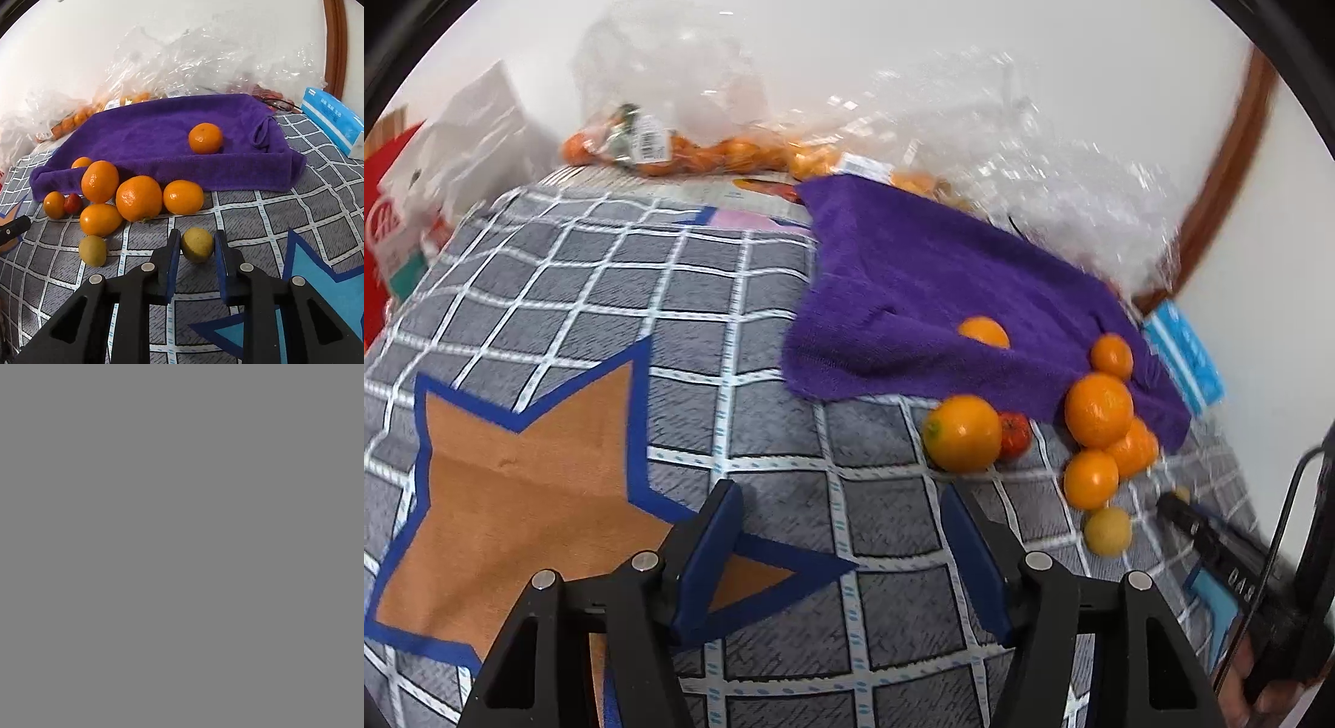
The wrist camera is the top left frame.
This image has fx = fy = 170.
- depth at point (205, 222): 146 millimeters
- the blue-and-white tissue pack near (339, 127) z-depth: 173 millimeters
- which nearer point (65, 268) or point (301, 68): point (65, 268)
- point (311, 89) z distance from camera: 221 millimeters
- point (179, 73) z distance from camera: 314 millimeters
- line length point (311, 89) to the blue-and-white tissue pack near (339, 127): 103 millimeters
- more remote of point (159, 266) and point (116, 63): point (116, 63)
